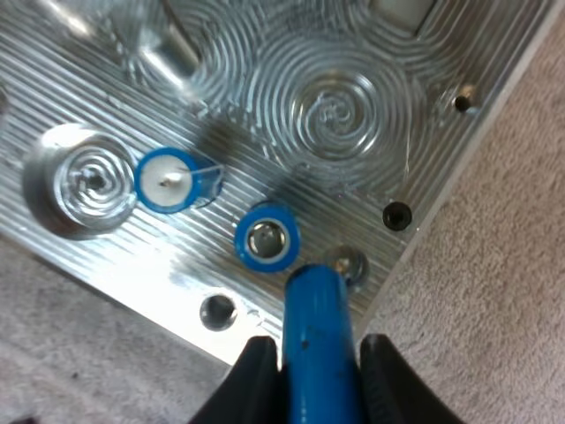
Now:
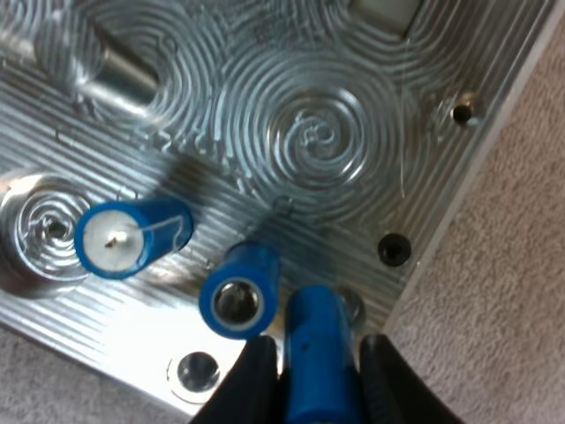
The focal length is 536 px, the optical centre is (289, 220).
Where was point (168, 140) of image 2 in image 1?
[205, 108]
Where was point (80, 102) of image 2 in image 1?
[131, 70]
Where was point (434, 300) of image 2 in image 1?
[427, 273]
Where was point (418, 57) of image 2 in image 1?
[426, 52]
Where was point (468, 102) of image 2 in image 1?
[468, 94]
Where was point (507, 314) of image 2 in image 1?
[492, 290]
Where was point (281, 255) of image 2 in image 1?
[297, 215]
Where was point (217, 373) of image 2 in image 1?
[234, 315]
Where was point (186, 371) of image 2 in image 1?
[205, 314]
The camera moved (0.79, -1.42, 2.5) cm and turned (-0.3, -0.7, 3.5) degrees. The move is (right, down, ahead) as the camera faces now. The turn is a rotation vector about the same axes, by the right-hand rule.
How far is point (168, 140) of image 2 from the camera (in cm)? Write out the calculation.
Same point in image 1: (205, 108)
Lens distortion: small
With the camera's turn undone = (205, 108) rotated by (0.3, 0.7, -3.5) degrees = (205, 110)
Disparity in x = 205 - 168 = 37 px
Pixels from centre = 205 - 289 = -84 px
Depth = (focal length · move right - pixels from centre · move ahead) / disparity = (536 · 0.79 - (-84) · 2.5) / 37 = (423.44 - (-210)) / 37 = 633.44 / 37 = 17.1 cm
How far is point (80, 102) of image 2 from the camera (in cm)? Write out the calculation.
Same point in image 1: (131, 70)
Lens distortion: small
With the camera's turn undone = (131, 70) rotated by (0.3, 0.7, -3.5) degrees = (129, 77)
Disparity in x = 129 - 80 = 49 px
Pixels from centre = 129 - 289 = -160 px
Depth = (focal length · move right - pixels from centre · move ahead) / disparity = (536 · 0.79 - (-160) · 2.5) / 49 = (423.44 - (-400)) / 49 = 823.44 / 49 = 16.8 cm
